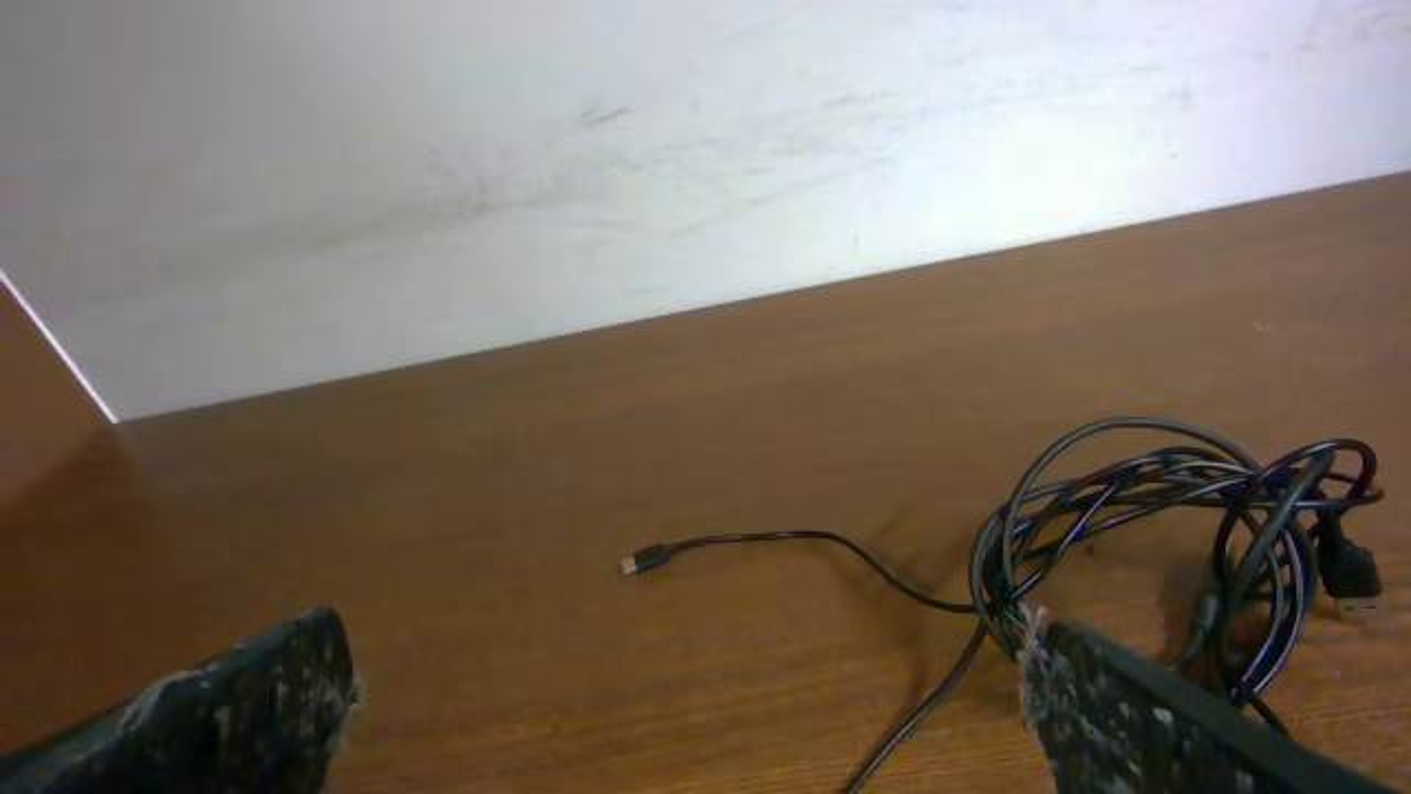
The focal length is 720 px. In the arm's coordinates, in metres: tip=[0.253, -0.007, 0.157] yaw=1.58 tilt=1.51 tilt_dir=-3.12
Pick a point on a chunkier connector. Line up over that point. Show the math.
Chunkier connector: pixel (1348, 567)
Spot straight below the gripper: below the image
Offset right in the image: about 0.209 m
Offset up in the image: about 0.128 m
Image right, in the arm's axes = (cos(yaw), sin(yaw)) = (cos(1.58), sin(1.58)) = (-0.009, 1.000)
Image up, in the arm's axes = (-sin(yaw), cos(yaw)) = (-1.000, -0.009)
Move = offset right * image right + offset up * image up = 0.209 * (-0.009, 1.000) + 0.128 * (-1.000, -0.009) = (-0.130, 0.208) m
New position = tip + move = (0.253, -0.007) + (-0.130, 0.208) = (0.123, 0.201) m
Length of the move = sqrt((-0.130)^2 + 0.208^2) = 0.245 m
Lined up already (within 0.02 m)? 0.245 >= 0.02, so no
